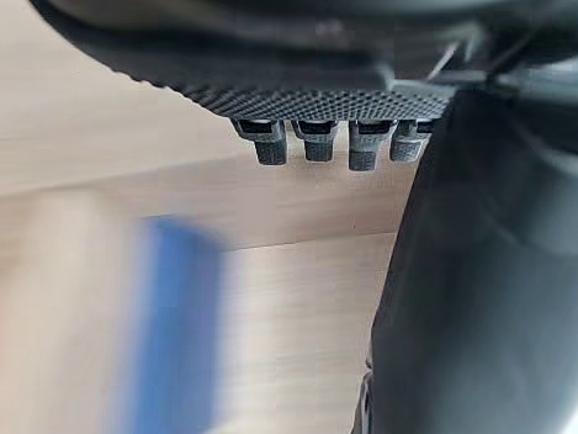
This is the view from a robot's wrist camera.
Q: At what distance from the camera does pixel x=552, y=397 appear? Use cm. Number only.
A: 5.1
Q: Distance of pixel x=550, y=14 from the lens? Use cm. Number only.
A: 4.0
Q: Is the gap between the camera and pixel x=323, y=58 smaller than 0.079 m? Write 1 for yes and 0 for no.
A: 1
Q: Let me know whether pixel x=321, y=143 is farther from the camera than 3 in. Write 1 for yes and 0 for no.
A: 1
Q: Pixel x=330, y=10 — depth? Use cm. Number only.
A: 4.3
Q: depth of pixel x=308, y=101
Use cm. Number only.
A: 7.3
